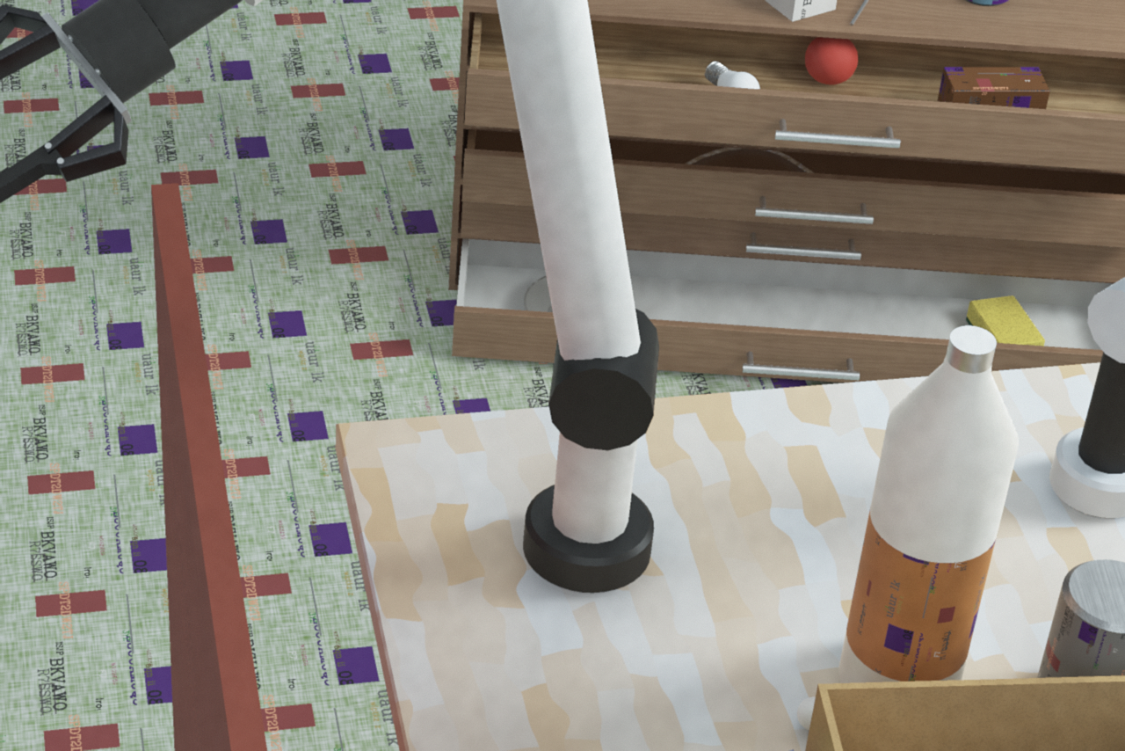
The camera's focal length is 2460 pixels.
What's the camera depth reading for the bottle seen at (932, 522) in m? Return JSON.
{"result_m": 1.64}
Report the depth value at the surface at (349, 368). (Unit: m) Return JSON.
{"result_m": 3.12}
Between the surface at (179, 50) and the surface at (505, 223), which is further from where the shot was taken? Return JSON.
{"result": "surface at (179, 50)"}
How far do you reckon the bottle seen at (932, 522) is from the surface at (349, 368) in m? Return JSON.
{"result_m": 1.57}
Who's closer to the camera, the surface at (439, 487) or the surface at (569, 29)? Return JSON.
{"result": "surface at (569, 29)"}
